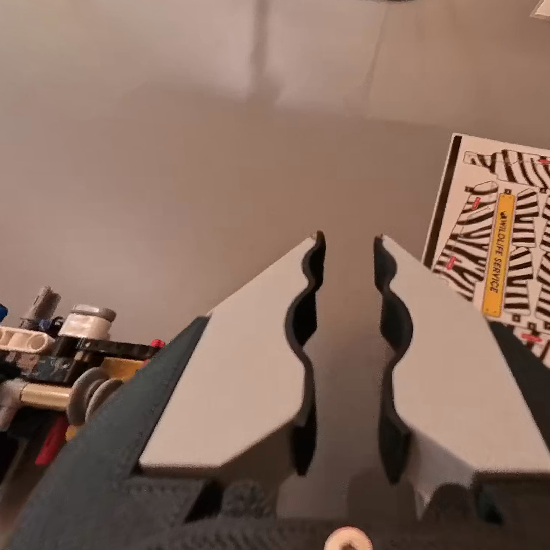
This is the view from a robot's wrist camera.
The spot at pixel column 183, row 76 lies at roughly 29 centimetres from the camera.
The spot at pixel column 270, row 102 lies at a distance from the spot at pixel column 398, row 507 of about 24 centimetres.
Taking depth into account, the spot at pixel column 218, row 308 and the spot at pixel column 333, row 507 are 9 centimetres apart.
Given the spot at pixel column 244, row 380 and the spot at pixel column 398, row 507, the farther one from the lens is the spot at pixel column 398, row 507.
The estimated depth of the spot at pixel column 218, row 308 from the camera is 10 centimetres.
